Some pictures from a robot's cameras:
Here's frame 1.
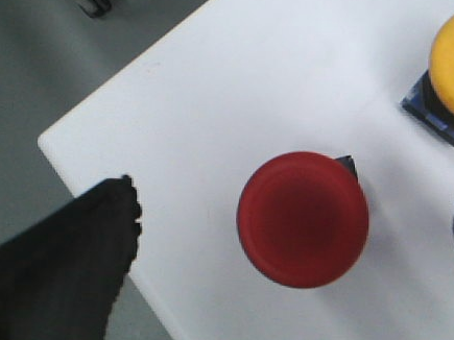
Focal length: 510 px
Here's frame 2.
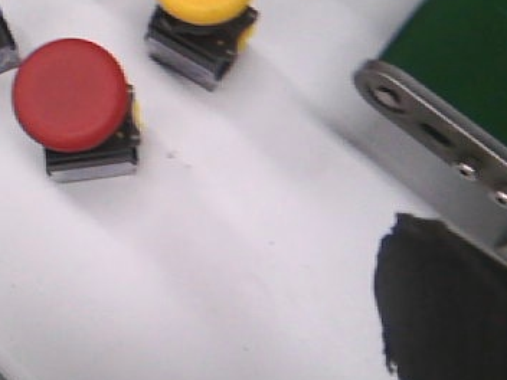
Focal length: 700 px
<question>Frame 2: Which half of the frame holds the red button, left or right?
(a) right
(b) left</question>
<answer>b</answer>
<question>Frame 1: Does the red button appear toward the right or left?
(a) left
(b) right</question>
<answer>b</answer>
